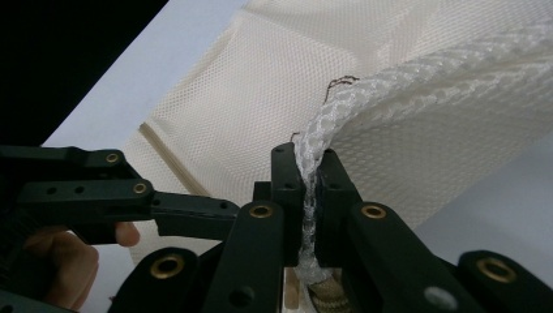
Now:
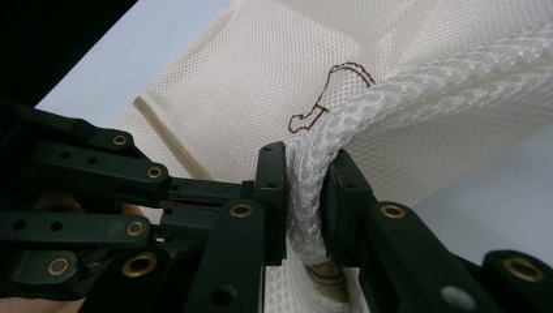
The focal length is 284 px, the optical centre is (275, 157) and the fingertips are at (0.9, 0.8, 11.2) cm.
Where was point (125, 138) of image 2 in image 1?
[117, 156]
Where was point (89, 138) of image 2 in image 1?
[84, 162]
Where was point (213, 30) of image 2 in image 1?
[213, 53]
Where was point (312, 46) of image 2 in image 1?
[309, 62]
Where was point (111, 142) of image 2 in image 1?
[104, 161]
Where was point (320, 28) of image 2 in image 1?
[316, 44]
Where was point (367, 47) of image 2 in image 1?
[364, 60]
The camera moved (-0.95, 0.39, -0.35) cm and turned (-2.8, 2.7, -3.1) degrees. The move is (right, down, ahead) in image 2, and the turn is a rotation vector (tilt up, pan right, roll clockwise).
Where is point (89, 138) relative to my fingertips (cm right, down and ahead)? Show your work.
Match in image 1: (84, 162)
Lens distortion: small
Corrected for the turn = (84, 162) rotated by (2.8, -2.7, 3.1) degrees = (64, 137)
Parallax in x = 64 − 89 = -25 px
Pixels from centre = 64 − 275 = -211 px
Depth = (focal length × move right − pixels from centre × move ahead) / parallax = (284 × (-0.95) − (-211) × (-0.35)) / (-25) = (-269.8 − 73.85) / (-25) = -343.65 / (-25) = 13.7 cm
Right of the camera = (x − centre x) × depth / focal length = (89 − 275) × 13.7 / 284 = -9.0 cm
Down from the camera = (y − centre y) × depth / focal length = (138 − 157) × 13.7 / 284 = -0.9 cm
Offset = (right, down, depth) − fingertips = (-9.0, -0.9, 13.7) − (0.9, 0.8, 11.2) = (-9.9, -1.7, 2.5) cm
Between the fingers? no
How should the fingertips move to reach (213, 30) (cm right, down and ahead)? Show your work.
Match in image 1: (213, 53)
Lens distortion: small
Corrected for the turn = (213, 53) rotated by (2.8, -2.7, 3.1) degrees = (204, 32)
Parallax in x = 204 − 213 = -9 px, too small to triangulate
Estimated depth ≈ 30.8 cm
Right of the camera = (x − centre x) × depth / focal length = (213 − 275) × 30.8 / 284 = -6.7 cm
Down from the camera = (y − centre y) × depth / focal length = (30 − 157) × 30.8 / 284 = -13.8 cm
Offset = (right, down, depth) − fingertips = (-6.7, -13.8, 30.8) − (0.9, 0.8, 11.2) = (-7.6, -14.6, 19.6) cm
Between the fingers? no
